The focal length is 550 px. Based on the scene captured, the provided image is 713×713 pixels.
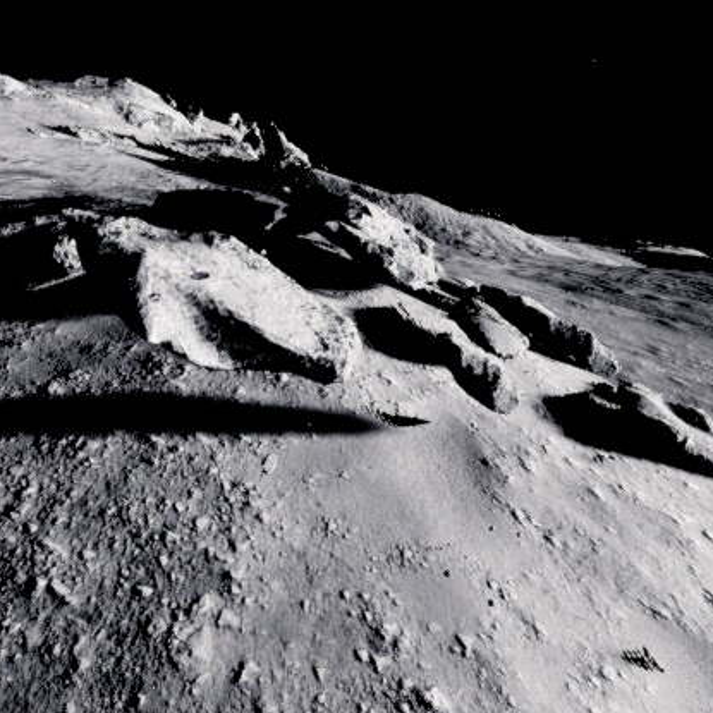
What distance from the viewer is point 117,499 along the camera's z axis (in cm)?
262

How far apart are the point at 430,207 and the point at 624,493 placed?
112 ft

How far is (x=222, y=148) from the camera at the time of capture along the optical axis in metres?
49.3

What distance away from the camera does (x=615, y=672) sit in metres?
2.37

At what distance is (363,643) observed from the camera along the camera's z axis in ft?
7.21

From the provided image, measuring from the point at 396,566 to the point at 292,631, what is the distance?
577mm

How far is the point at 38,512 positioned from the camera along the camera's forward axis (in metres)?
2.48

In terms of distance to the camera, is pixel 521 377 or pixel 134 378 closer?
pixel 134 378

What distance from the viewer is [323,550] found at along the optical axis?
2564 millimetres

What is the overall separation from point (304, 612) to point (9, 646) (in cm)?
108

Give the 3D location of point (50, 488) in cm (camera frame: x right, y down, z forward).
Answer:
(-149, 64, 261)

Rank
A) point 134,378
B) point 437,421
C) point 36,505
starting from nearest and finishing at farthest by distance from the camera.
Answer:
point 36,505
point 134,378
point 437,421

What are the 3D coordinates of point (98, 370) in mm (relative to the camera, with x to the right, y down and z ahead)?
(-1739, 87, 3585)

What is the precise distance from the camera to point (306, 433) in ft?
11.0

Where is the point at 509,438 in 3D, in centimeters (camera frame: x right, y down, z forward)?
(105, 56, 398)

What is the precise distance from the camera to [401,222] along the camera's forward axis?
23.2 feet

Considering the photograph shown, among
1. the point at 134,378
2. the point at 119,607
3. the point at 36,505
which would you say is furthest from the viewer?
the point at 134,378

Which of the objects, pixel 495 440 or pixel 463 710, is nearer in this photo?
pixel 463 710

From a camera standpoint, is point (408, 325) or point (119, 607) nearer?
point (119, 607)

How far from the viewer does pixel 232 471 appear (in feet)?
9.61

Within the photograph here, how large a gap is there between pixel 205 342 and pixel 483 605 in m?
1.61

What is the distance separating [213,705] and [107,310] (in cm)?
336

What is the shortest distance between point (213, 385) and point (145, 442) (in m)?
0.73
